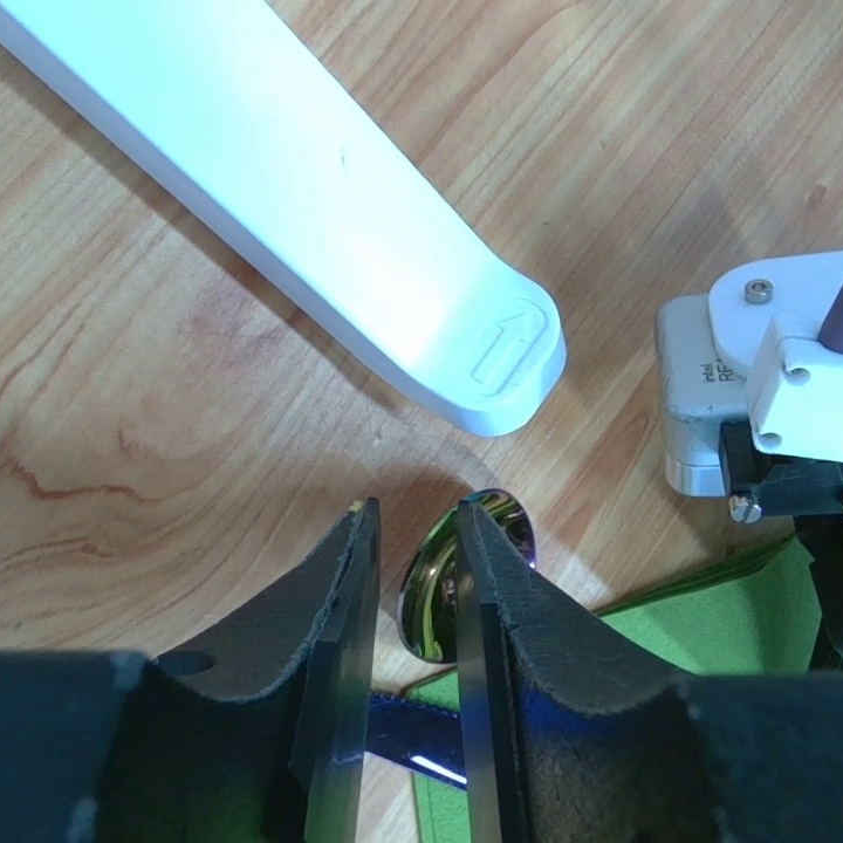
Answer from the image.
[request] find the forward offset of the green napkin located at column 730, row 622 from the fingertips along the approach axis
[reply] 1.8 cm
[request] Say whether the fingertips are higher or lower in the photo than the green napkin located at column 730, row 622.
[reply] Higher
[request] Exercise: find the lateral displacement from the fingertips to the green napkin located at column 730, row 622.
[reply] Right: 9.1 cm
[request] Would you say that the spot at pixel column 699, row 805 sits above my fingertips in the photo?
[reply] No
